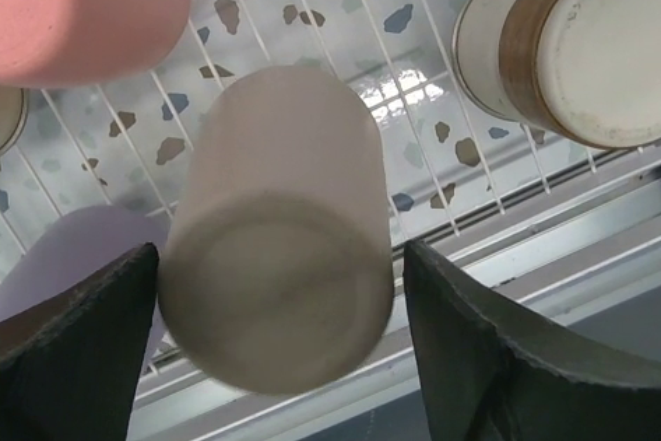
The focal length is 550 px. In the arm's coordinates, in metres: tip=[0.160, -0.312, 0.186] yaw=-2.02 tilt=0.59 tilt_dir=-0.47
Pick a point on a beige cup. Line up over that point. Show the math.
Beige cup: at (277, 280)
Going straight down, the gripper lands at: (282, 252)
Gap right in the image ≈ 0.000 m
Gap up in the image ≈ -0.001 m
Image right, in the arm's axes = (cos(yaw), sin(yaw)) = (cos(-2.02), sin(-2.02)) = (-0.434, -0.901)
Image up, in the arm's axes = (-sin(yaw), cos(yaw)) = (0.901, -0.434)
Move = gap right × image right + gap up × image up = 0.000 × (-0.434, -0.901) + (-0.001) × (0.901, -0.434) = (-0.001, 0.000) m
Goal = tip + move = (0.160, -0.312) + (-0.001, 0.000) = (0.159, -0.312) m
Length of the move = √((-0.001)² + 0.000²) = 0.001 m
Lined up already (within 0.02 m)? 0.001 < 0.02, so yes
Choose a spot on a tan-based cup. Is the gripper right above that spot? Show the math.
Tan-based cup: at (597, 49)
Going straight down, the gripper lands at: (282, 252)
Gap right in the image ≈ 0.104 m
Gap up in the image ≈ 0.054 m
Image right, in the arm's axes = (cos(yaw), sin(yaw)) = (cos(-2.02), sin(-2.02)) = (-0.434, -0.901)
Image up, in the arm's axes = (-sin(yaw), cos(yaw)) = (0.901, -0.434)
Move = gap right × image right + gap up × image up = 0.104 × (-0.434, -0.901) + 0.054 × (0.901, -0.434) = (0.004, -0.117) m
Goal = tip + move = (0.160, -0.312) + (0.004, -0.117) = (0.164, -0.429) m
Length of the move = √(0.004² + (-0.117)²) = 0.117 m
Lined up (within 0.02 m)? 0.117 ≥ 0.02, so no
